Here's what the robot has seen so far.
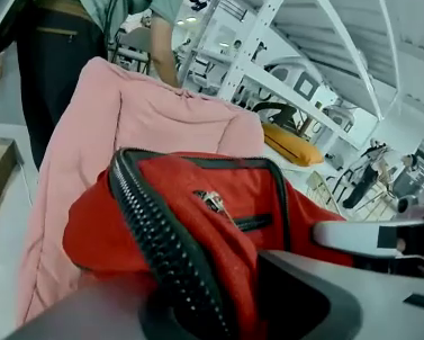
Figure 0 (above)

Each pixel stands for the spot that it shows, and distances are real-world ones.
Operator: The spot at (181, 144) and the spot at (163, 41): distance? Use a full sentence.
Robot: Taking depth into account, the spot at (181, 144) and the spot at (163, 41) are 44.7 centimeters apart.
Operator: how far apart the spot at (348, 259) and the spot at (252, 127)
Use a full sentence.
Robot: The distance from the spot at (348, 259) to the spot at (252, 127) is 55.0 centimeters.
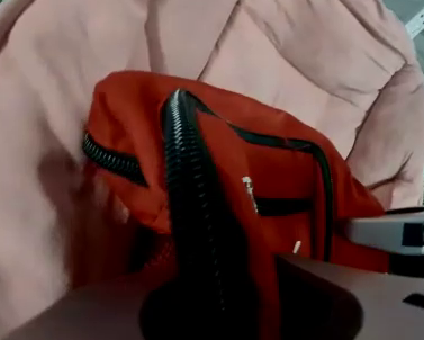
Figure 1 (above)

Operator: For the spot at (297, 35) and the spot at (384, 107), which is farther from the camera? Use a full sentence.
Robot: Between the spot at (297, 35) and the spot at (384, 107), the object deeper in the scene is the spot at (384, 107).
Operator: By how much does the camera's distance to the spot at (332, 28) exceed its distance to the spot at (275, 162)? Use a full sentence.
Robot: Relative to the camera, the spot at (332, 28) is deeper than the spot at (275, 162) by 2.3 centimeters.
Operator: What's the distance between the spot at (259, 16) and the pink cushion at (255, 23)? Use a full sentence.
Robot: Between the spot at (259, 16) and the pink cushion at (255, 23), the distance is 1.4 centimeters.
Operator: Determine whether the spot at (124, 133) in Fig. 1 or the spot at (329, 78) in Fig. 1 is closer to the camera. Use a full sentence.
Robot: Weighing the spot at (124, 133) in Fig. 1 against the spot at (329, 78) in Fig. 1 for camera distance, the nearer is the spot at (124, 133) in Fig. 1.
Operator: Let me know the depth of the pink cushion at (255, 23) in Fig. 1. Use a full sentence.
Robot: From where the picture was taken, the pink cushion at (255, 23) in Fig. 1 is about 19.9 centimeters away.
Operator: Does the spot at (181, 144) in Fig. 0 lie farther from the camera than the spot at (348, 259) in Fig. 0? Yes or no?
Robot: Yes.
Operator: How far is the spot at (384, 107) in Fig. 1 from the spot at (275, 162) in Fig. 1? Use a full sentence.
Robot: A straight line from the spot at (384, 107) in Fig. 1 to the spot at (275, 162) in Fig. 1 would be 34.3 centimeters long.
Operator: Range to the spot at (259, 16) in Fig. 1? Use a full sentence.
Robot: The camera sees the spot at (259, 16) in Fig. 1 at a depth of 19.0 centimeters.
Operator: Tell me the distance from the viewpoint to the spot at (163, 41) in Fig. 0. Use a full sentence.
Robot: From the lens, the spot at (163, 41) in Fig. 0 is about 58.8 centimeters away.
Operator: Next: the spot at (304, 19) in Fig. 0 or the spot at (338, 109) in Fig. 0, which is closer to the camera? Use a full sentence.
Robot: When the spot at (304, 19) in Fig. 0 and the spot at (338, 109) in Fig. 0 are compared by distance to the camera, the closer is the spot at (304, 19) in Fig. 0.
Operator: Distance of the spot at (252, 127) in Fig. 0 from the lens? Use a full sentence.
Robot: From the lens, the spot at (252, 127) in Fig. 0 is about 60.8 centimeters away.
